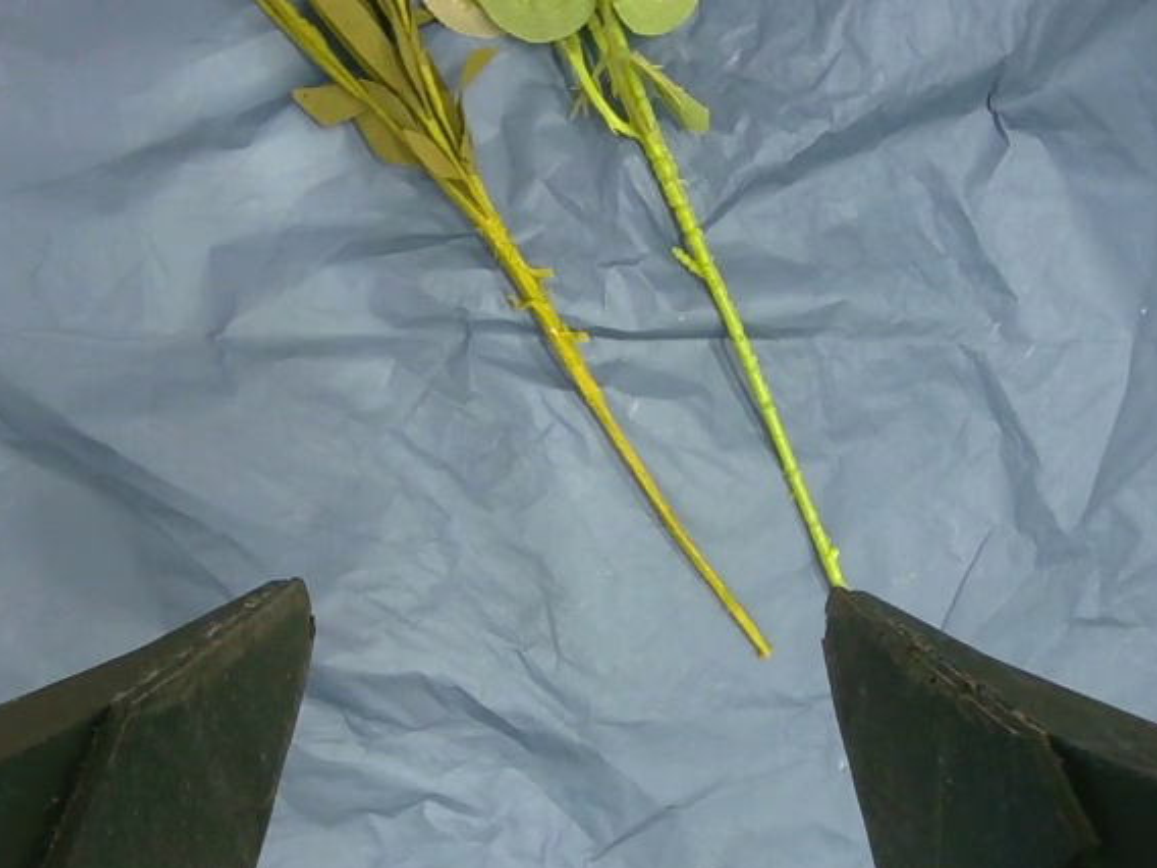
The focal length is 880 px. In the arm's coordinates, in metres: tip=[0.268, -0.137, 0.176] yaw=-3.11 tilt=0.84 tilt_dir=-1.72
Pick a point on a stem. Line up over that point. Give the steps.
Stem: at (469, 194)
Spot straight below the gripper: (479, 524)
Error right in the image ≈ -0.005 m
Error up in the image ≈ 0.106 m
Image right, in the arm's axes = (cos(yaw), sin(yaw)) = (cos(-3.11), sin(-3.11)) = (-1.000, -0.032)
Image up, in the arm's axes = (-sin(yaw), cos(yaw)) = (0.032, -1.000)
Move = error right × image right + error up × image up = -0.005 × (-1.000, -0.032) + 0.106 × (0.032, -1.000) = (0.008, -0.106) m
New position = tip + move = (0.268, -0.137) + (0.008, -0.106) = (0.276, -0.243) m
Distance to move = √(0.008² + (-0.106)²) = 0.106 m
Lined up to begin with (within 0.02 m)? 0.106 ≥ 0.02, so no
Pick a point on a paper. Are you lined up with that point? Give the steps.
Paper: at (163, 371)
Spot straight below the gripper: (479, 524)
Error right in the image ≈ -0.100 m
Error up in the image ≈ 0.051 m
Image right, in the arm's axes = (cos(yaw), sin(yaw)) = (cos(-3.11), sin(-3.11)) = (-1.000, -0.032)
Image up, in the arm's axes = (-sin(yaw), cos(yaw)) = (0.032, -1.000)
Move = error right × image right + error up × image up = -0.100 × (-1.000, -0.032) + 0.051 × (0.032, -1.000) = (0.102, -0.048) m
New position = tip + move = (0.268, -0.137) + (0.102, -0.048) = (0.370, -0.185) m
Distance to move = √(0.102² + (-0.048)²) = 0.113 m
Lined up (within 0.02 m)? 0.113 ≥ 0.02, so no
